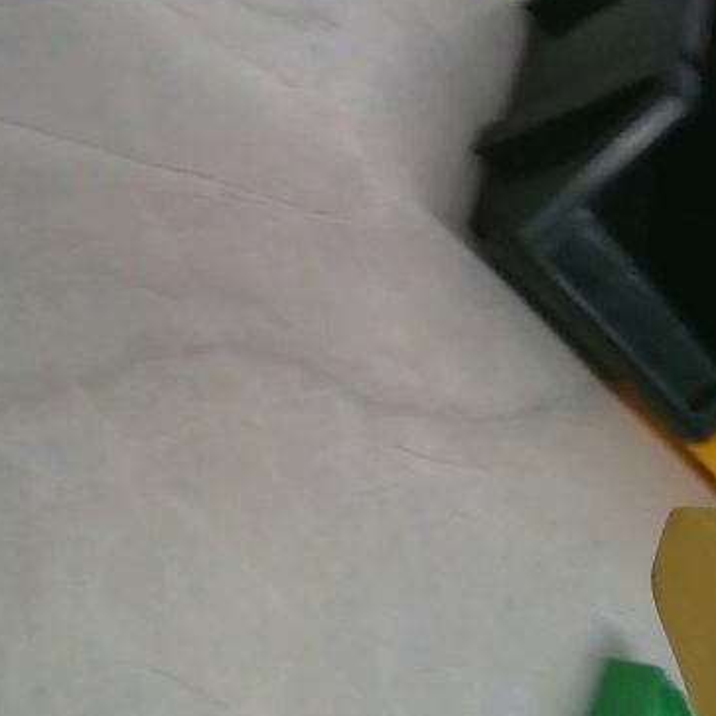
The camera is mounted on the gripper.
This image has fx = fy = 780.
Q: How far are the gripper fingertips from the green lego at (638, 699)? Give it in millimeters. Use a full sentence.
A: The gap between the jaw tips and the green lego at (638, 699) is about 218 mm.
Q: Would the gripper have to move left or right to meet the black bin at (659, 206)? Use a full sentence.
A: To reach the black bin at (659, 206), the hand has to go right.
Q: distance from camera to the black bin at (659, 206)? Give it in millimeters. Use a full sentence.
A: The camera depth at the black bin at (659, 206) is 348 mm.
